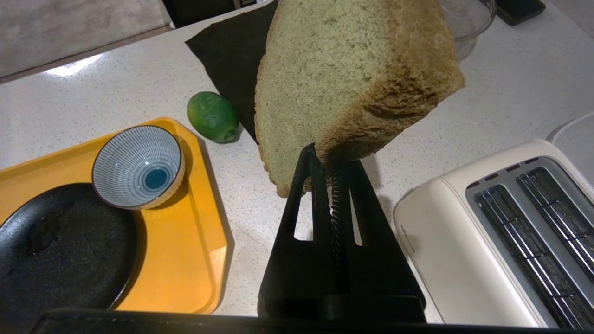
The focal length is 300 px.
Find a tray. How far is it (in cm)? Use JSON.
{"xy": [178, 284], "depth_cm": 37.1}
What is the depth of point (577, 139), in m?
0.448
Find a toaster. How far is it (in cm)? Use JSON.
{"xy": [493, 221], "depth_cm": 25.5}
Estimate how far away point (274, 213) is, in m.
0.422
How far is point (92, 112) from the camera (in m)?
0.485
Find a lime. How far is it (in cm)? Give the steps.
Position in the image: (211, 112)
Opposite edges: (188, 101), (236, 131)
Span in pixels = √((236 − 188)² + (131 − 101)²) = 57 px
Real span ≈ 7.7 cm
Distance from the camera = focal length × real span / span in pixels = 300 × 7.7 / 57 = 40.5 cm
